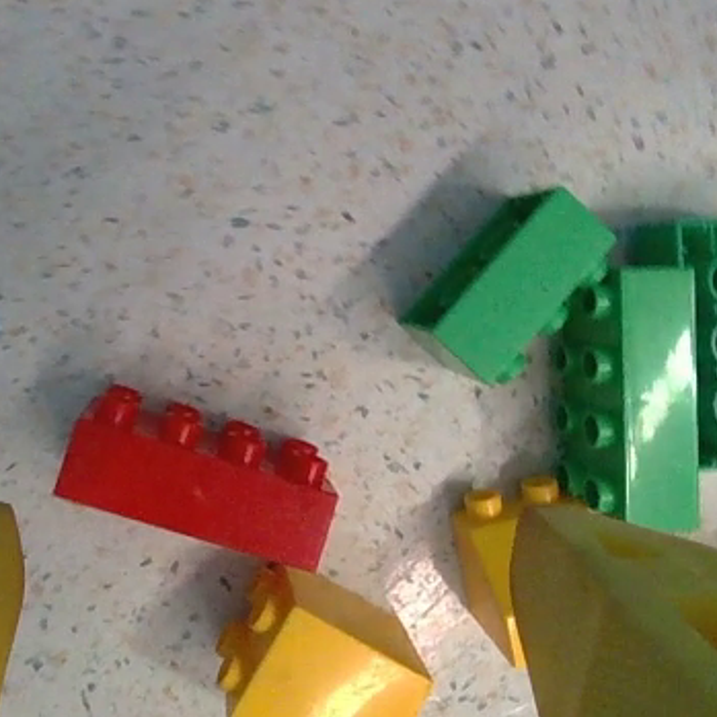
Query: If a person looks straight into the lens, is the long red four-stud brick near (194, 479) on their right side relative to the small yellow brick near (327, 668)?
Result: Yes.
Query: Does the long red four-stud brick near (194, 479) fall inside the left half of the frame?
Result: Yes.
